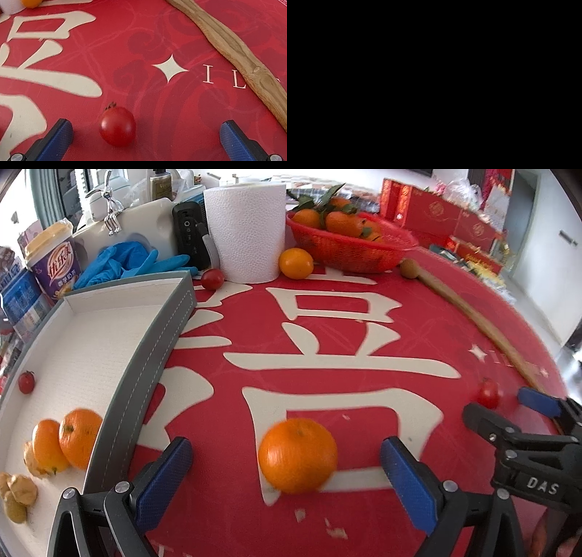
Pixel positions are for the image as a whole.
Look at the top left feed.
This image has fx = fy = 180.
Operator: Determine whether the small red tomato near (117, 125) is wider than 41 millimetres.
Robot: No.
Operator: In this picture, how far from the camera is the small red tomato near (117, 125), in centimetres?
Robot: 9.4 centimetres.
